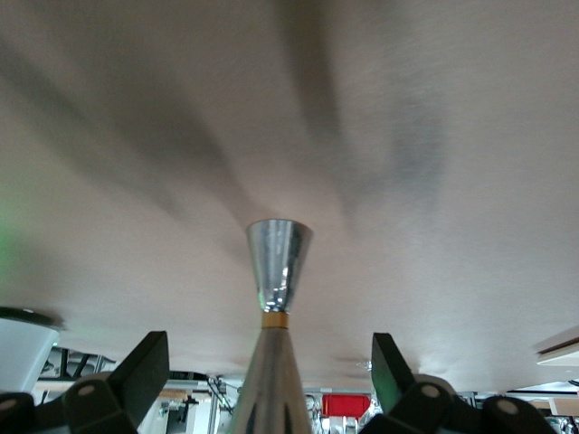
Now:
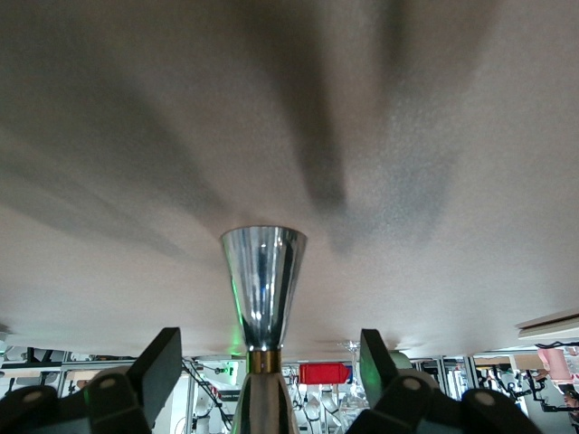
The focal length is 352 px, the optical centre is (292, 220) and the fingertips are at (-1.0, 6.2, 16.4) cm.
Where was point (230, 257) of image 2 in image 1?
[253, 244]
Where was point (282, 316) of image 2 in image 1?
[290, 282]
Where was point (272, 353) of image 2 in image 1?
[281, 314]
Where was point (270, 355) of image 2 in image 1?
[280, 316]
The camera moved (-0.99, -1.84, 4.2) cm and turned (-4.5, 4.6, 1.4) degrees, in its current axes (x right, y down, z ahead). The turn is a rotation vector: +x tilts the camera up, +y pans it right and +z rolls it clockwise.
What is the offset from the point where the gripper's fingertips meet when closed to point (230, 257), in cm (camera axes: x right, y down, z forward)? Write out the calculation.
In image 1: (253, 244)
Lens distortion: small
With the camera's turn undone = (253, 244) rotated by (4.5, -4.6, -1.4) degrees = (224, 218)
Disparity in y = 218 - 257 = -39 px
Pixels from centre = 218 - 220 = -2 px
Depth = (focal length × move down - pixels from centre × move ahead) / disparity = (352 × (-1.84) - (-2) × 4.2) / (-39) = (-647.68 - (-8.4)) / (-39) = -639.28 / (-39) = 16.4 cm
Right of the camera = (x - centre x) × depth / focal length = (230 - 292) × 16.4 / 352 = -2.9 cm
Down from the camera = (y - centre y) × depth / focal length = (257 - 220) × 16.4 / 352 = 1.7 cm
Offset = (right, down, depth) - fingertips = (-2.9, 1.7, 16.4) - (-1.0, 6.2, 16.4) = (-1.9, -4.5, 0.0) cm
Is that point where the fingertips would close? no
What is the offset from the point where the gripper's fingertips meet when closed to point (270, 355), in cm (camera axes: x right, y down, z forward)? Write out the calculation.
In image 1: (280, 316)
Lens distortion: small
With the camera's turn undone = (280, 316) rotated by (4.5, -4.6, -1.4) degrees = (254, 288)
Disparity in y = 288 - 355 = -67 px
Pixels from centre = 288 - 220 = 68 px
Depth = (focal length × move down - pixels from centre × move ahead) / disparity = (352 × (-1.84) - 68 × 4.2) / (-67) = (-647.68 - 285.6) / (-67) = -933.28 / (-67) = 13.9 cm
Right of the camera = (x - centre x) × depth / focal length = (270 - 292) × 13.9 / 352 = -0.9 cm
Down from the camera = (y - centre y) × depth / focal length = (355 - 220) × 13.9 / 352 = 5.3 cm
Offset = (right, down, depth) - fingertips = (-0.9, 5.3, 13.9) - (-1.0, 6.2, 16.4) = (0.1, -0.9, -2.5) cm
Is that point where the fingertips would close? maybe
